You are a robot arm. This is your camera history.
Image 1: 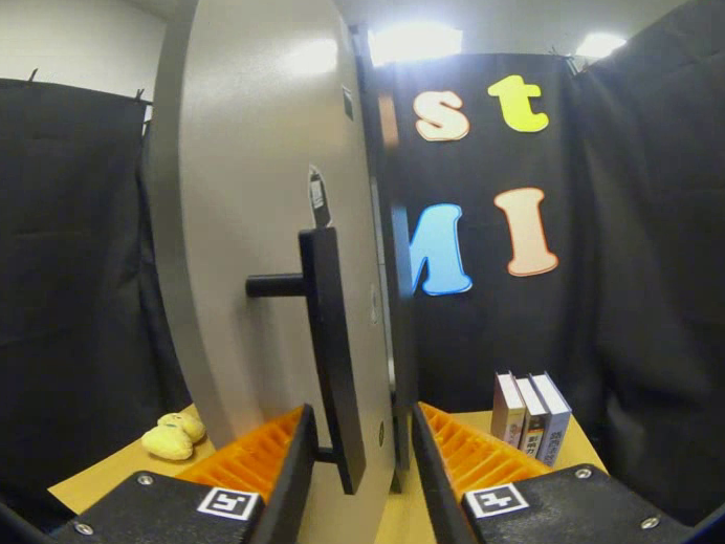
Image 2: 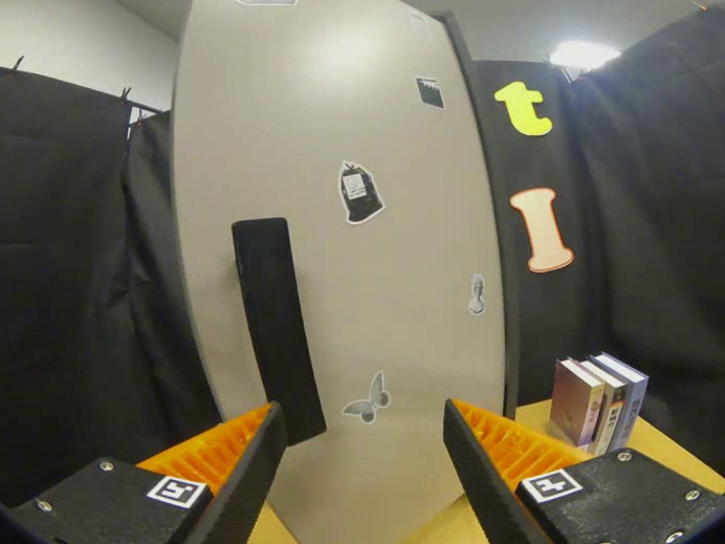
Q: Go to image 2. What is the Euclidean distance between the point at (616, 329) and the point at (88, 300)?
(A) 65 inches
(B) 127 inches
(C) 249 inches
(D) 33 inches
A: (A) 65 inches
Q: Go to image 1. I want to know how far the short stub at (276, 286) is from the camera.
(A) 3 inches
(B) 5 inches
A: (B) 5 inches
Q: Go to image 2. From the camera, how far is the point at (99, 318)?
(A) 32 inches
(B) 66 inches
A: (A) 32 inches
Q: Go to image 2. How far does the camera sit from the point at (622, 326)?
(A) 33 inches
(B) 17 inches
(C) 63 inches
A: (A) 33 inches
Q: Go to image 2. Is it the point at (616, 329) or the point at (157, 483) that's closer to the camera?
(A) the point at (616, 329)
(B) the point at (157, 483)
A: (B) the point at (157, 483)
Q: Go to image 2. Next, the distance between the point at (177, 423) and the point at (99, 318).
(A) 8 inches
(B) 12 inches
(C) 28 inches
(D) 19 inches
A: (D) 19 inches
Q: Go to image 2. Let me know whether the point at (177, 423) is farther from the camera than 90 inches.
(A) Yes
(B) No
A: (B) No
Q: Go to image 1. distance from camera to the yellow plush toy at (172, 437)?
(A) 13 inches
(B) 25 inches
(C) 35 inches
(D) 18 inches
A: (B) 25 inches
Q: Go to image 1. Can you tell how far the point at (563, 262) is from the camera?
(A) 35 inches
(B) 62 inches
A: (A) 35 inches
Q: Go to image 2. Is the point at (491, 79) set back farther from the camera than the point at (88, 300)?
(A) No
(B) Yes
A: (B) Yes
